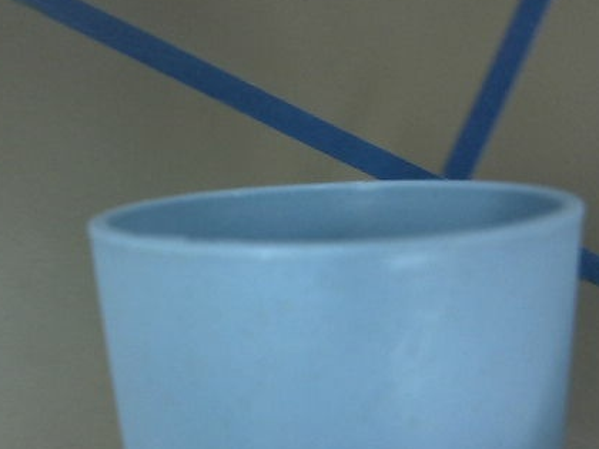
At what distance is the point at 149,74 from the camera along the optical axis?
0.778 ft

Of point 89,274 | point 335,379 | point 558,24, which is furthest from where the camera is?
point 558,24

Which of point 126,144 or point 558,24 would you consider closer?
point 126,144

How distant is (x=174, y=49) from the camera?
239mm

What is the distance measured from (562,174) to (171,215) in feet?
0.480

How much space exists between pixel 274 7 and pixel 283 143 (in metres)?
0.049

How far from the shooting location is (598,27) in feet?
0.841

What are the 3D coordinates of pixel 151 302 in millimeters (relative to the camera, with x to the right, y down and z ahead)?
(-29, 15, 128)

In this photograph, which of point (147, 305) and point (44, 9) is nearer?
point (147, 305)

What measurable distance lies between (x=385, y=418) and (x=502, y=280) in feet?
0.127

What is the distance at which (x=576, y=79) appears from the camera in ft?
0.833

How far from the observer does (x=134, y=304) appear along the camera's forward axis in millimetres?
133

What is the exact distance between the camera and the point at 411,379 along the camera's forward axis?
0.397ft

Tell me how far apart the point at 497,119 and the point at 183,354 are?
0.168 metres

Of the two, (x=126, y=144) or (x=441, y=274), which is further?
(x=126, y=144)

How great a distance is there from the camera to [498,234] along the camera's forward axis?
0.520ft

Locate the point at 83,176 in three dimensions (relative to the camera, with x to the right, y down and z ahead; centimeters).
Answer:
(-7.6, -1.7, 23.2)

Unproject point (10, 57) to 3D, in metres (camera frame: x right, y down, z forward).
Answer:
(-0.101, -0.058, 0.233)

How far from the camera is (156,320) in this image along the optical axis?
0.128 m

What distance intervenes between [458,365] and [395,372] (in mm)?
13

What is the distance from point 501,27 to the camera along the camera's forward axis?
25.2 cm

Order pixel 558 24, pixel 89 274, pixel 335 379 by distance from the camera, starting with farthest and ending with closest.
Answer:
1. pixel 558 24
2. pixel 89 274
3. pixel 335 379

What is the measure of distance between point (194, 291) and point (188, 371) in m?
0.016
